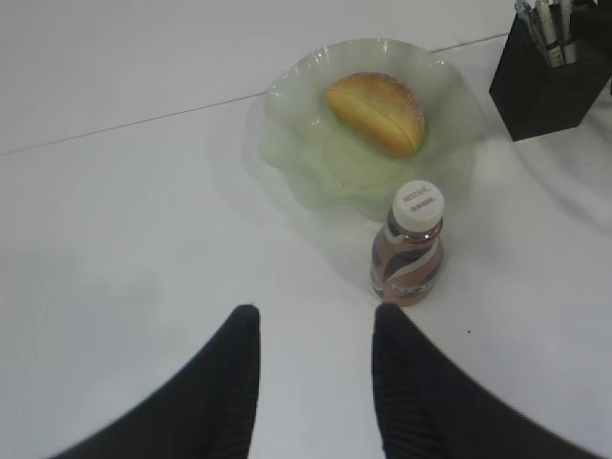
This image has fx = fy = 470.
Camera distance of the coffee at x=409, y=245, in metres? 0.325 metres.
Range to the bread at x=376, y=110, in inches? 18.5 inches.
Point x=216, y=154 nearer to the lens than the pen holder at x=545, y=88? No.
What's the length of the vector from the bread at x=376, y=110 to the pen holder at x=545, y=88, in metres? 0.152 metres.
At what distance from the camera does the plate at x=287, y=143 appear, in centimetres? 49.3 centimetres.
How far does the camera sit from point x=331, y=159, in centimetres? 51.4 centimetres.
